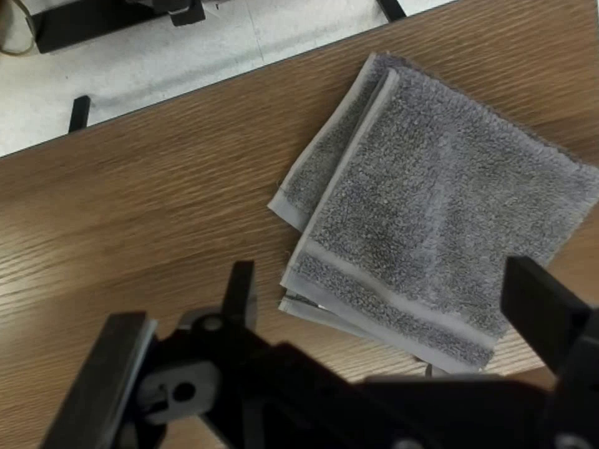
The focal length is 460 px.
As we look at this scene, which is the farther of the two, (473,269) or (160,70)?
(160,70)

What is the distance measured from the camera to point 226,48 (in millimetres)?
1017

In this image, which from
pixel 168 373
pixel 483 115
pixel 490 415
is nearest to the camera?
pixel 490 415

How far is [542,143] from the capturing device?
0.973ft

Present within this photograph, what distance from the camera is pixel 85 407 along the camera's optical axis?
0.086m

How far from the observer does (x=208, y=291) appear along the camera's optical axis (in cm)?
36.2

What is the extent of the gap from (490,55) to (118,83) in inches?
37.42

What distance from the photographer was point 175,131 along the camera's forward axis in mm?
321

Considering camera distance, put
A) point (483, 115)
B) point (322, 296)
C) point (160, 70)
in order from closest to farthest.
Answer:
point (483, 115), point (322, 296), point (160, 70)

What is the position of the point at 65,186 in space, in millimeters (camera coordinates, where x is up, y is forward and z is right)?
(28, 337, -170)

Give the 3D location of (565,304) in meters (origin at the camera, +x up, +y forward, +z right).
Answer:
(-0.022, 0.125, 0.073)

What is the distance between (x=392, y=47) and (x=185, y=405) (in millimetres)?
259

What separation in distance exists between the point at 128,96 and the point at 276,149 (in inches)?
33.88

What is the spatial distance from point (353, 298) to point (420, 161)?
0.111 meters

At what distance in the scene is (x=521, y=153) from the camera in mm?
297

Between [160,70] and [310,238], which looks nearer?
[310,238]

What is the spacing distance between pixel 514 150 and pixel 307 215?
0.474ft

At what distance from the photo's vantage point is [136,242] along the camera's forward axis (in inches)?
13.76

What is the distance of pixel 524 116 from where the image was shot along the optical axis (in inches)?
12.05

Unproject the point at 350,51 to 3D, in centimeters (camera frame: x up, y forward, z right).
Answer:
(11.3, 29.9, 3.4)

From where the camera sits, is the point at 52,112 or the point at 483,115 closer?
the point at 483,115

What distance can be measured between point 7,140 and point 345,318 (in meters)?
1.080

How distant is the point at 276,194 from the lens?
0.329 m
